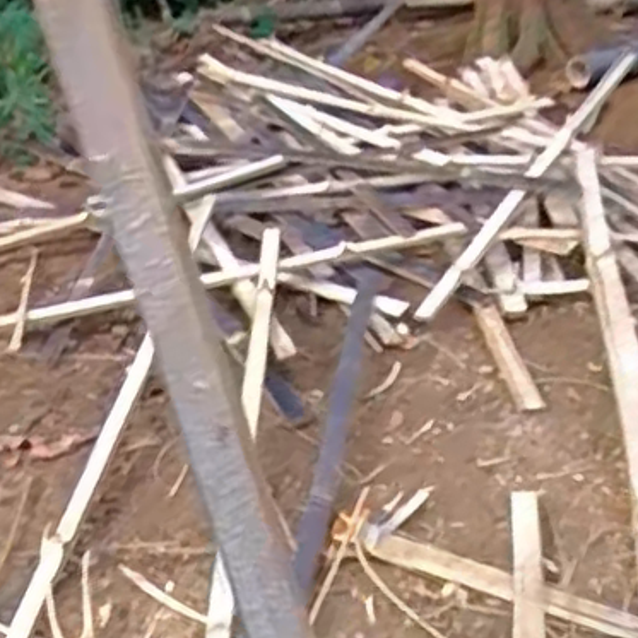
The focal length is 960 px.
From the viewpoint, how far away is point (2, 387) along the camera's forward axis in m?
1.209

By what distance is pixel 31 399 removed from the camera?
1.173m

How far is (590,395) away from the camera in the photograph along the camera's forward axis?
116.7 cm

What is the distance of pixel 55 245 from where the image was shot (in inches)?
59.45

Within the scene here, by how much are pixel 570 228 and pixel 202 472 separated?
4.018ft

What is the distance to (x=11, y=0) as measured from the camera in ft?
6.508

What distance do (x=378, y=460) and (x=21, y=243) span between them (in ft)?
2.427

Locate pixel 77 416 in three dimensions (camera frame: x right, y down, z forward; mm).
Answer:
(-284, 114, 1137)

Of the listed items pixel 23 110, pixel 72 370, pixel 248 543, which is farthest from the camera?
pixel 23 110

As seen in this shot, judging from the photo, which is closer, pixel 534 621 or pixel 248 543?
pixel 248 543

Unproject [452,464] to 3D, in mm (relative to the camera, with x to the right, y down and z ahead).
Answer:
(148, 161, 1068)

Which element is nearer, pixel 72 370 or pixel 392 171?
pixel 72 370

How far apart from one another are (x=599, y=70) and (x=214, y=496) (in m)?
2.001

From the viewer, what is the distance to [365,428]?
3.638 ft

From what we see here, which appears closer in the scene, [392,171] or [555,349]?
[555,349]

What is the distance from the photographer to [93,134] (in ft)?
1.030

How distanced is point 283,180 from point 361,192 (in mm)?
174

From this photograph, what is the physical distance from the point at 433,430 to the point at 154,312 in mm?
821

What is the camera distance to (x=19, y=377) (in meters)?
1.211

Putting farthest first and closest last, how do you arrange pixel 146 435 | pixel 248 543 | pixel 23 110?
pixel 23 110 > pixel 146 435 > pixel 248 543

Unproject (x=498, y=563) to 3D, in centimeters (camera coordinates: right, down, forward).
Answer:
(17.0, 23.1, 91.6)

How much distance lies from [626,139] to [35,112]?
4.276 ft

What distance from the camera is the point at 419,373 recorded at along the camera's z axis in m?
1.216
